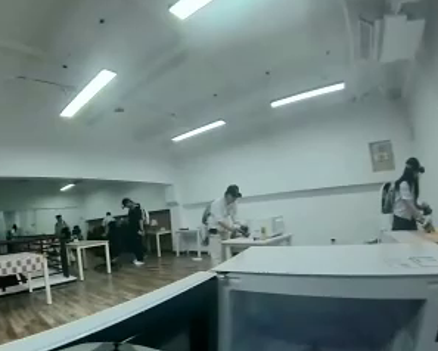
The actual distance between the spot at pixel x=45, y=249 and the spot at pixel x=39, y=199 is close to 1.45 m.
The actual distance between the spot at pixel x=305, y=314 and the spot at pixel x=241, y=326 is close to 0.10 m.
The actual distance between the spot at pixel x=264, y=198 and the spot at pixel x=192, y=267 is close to 2.24 m.
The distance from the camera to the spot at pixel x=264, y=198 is 5.40 m.
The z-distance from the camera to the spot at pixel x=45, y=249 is 3.53 m.
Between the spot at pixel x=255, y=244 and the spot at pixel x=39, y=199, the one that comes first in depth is the spot at pixel x=255, y=244.
